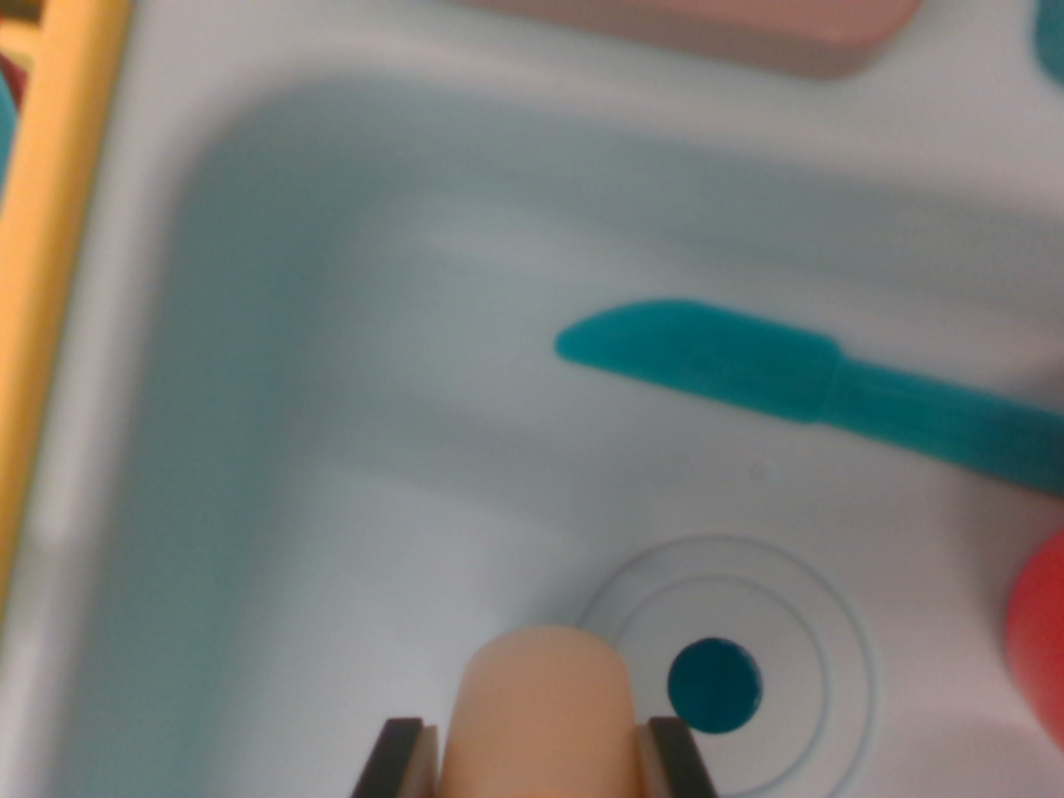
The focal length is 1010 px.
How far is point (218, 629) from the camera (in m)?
0.188
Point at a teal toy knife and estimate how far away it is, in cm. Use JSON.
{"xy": [692, 348], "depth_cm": 19.6}
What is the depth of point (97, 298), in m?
0.134
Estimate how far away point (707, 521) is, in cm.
19.7
